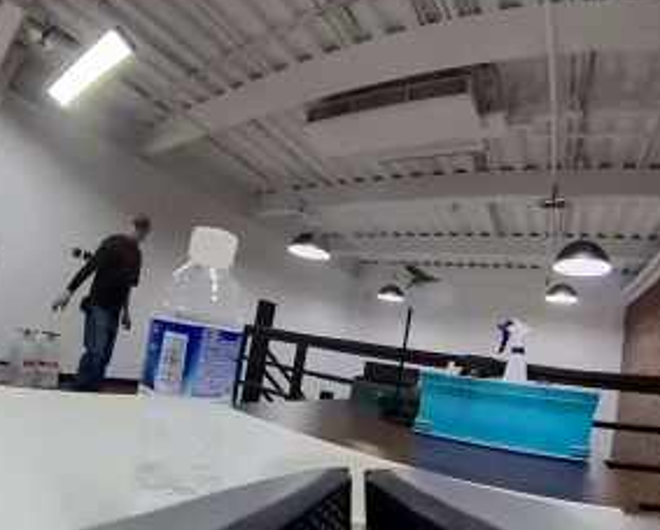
Along the camera's viewing axis, point (420, 197) is 3.85 m out.
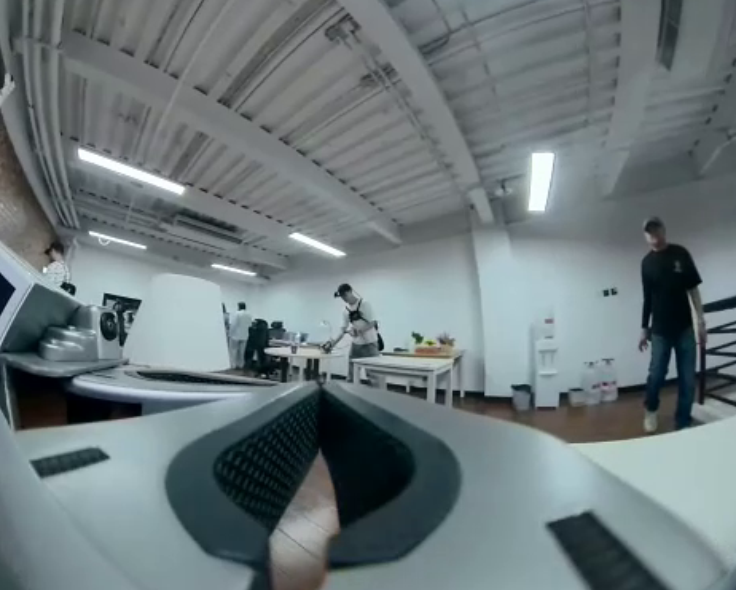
Along the camera's viewing axis, point (271, 252) is 5.39 m out.
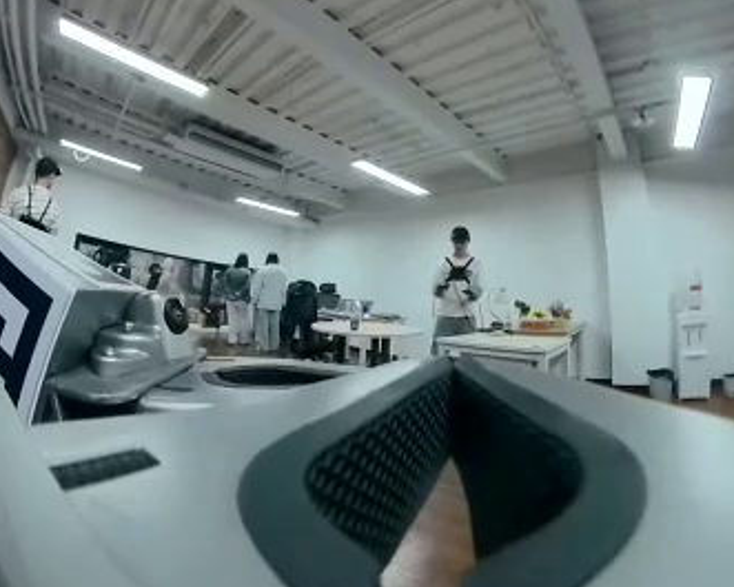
Along the camera's viewing axis, point (194, 7) is 1.87 m out.
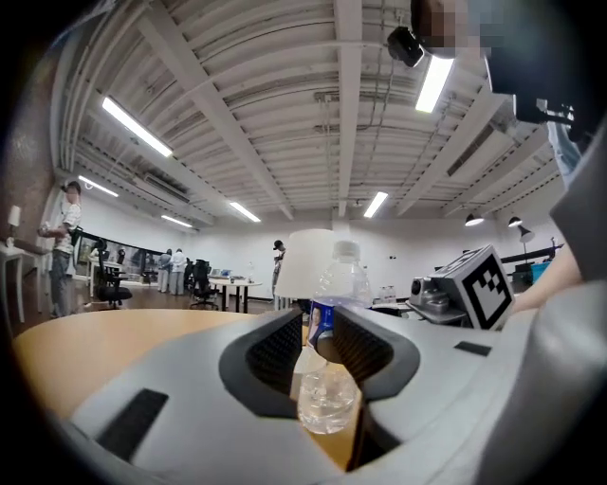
Along the camera's viewing axis, point (239, 287) is 2.57 m out.
